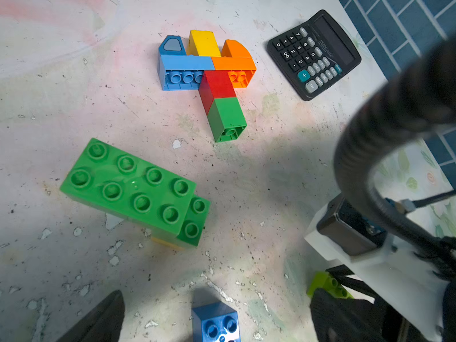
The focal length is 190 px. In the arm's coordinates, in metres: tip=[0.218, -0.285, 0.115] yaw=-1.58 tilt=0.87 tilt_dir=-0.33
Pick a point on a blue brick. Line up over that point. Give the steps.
Blue brick: pixel (215, 321)
Going straight down, the gripper lands at: (180, 275)
Offset right in the image ≈ 0.022 m
Offset up in the image ≈ -0.030 m
Image right, in the arm's axes = (cos(yaw), sin(yaw)) = (cos(-1.58), sin(-1.58)) = (-0.009, -1.000)
Image up, in the arm's axes = (-sin(yaw), cos(yaw)) = (1.000, -0.009)
Move = offset right · image right + offset up · image up = 0.022 · (-0.009, -1.000) + (-0.030) · (1.000, -0.009) = (-0.030, -0.022) m
New position = tip + move = (0.218, -0.285) + (-0.030, -0.022) = (0.188, -0.307) m
Distance to move = √((-0.030)² + (-0.022)²) = 0.037 m
Lined up before moving (within 0.02 m)? 0.037 ≥ 0.02, so no
